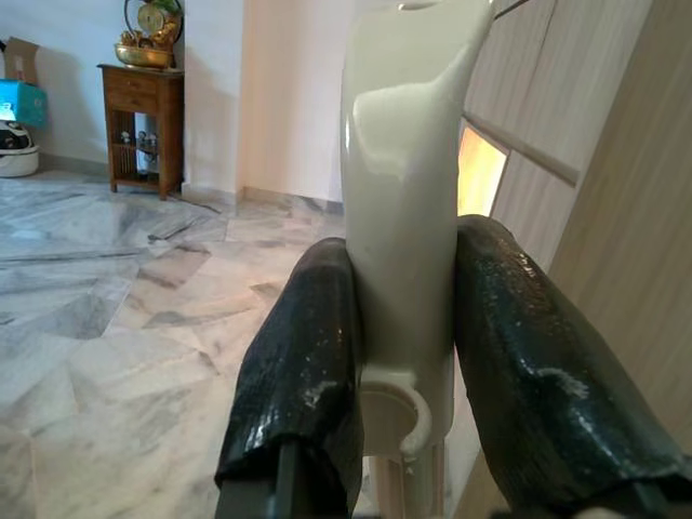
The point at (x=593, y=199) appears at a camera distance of 23.5 in.
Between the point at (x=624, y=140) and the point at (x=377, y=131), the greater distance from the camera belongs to the point at (x=624, y=140).
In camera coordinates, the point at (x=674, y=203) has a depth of 22.7 in.
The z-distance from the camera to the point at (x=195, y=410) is 43.5 in.
